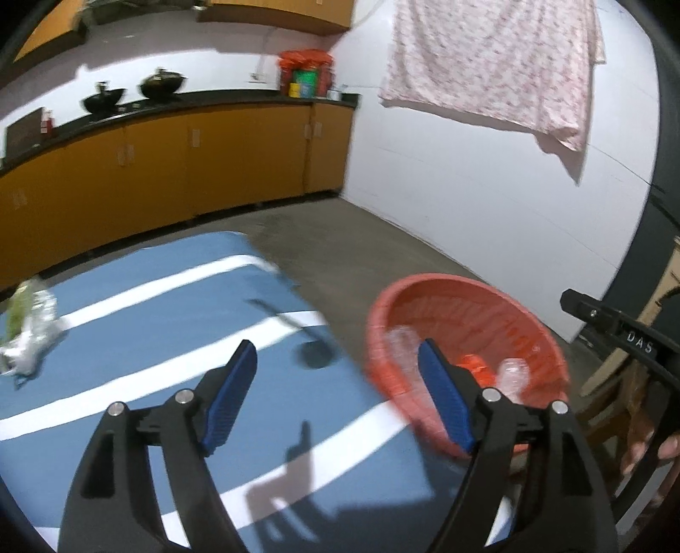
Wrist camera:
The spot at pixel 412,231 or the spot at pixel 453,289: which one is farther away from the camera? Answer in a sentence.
The spot at pixel 412,231 is the farther one.
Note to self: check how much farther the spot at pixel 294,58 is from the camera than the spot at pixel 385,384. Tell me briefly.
120.4 cm.
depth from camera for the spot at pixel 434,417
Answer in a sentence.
It's 17.7 cm away.
